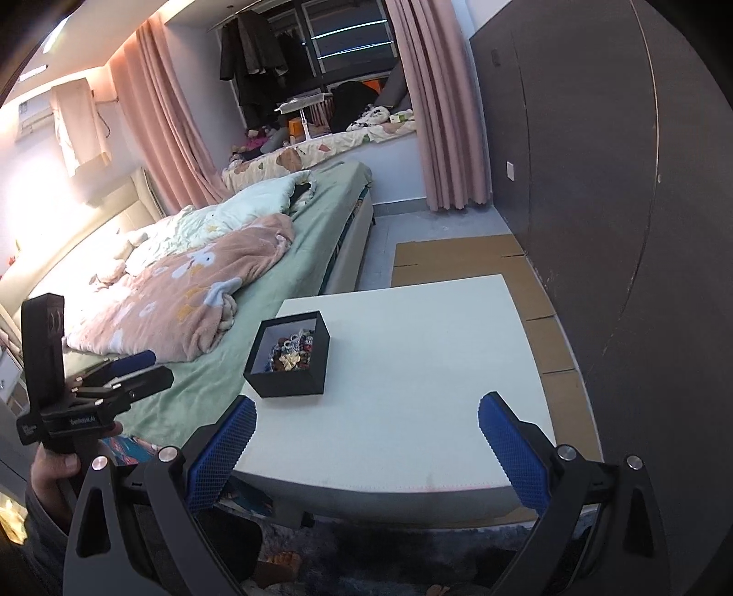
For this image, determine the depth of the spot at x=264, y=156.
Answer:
Approx. 70.2 inches
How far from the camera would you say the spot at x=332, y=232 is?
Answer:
Approx. 38.1 inches
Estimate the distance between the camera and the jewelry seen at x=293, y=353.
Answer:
Approx. 16.7 inches
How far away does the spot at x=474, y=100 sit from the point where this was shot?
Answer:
Approx. 47.9 inches
